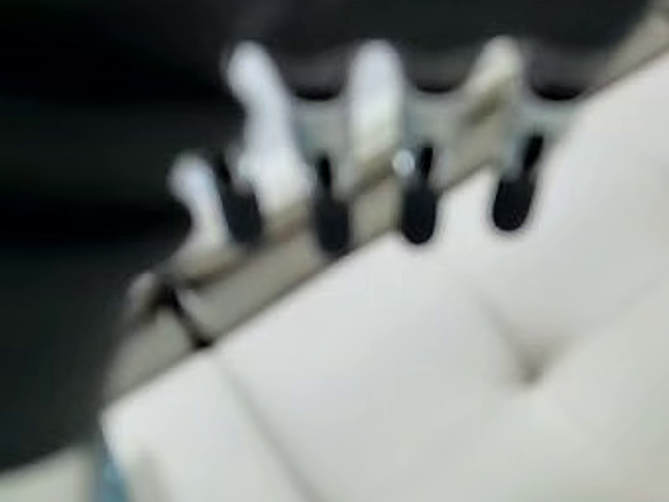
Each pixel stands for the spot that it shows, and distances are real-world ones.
| point x=30, y=361 ↔ point x=427, y=463 distance | 41.7 cm |
| farther one between point x=93, y=176 and point x=585, y=36 | point x=585, y=36 |
| point x=601, y=467 depth (from camera) | 43.6 cm |
| point x=60, y=493 distance to camera | 8.4 cm |
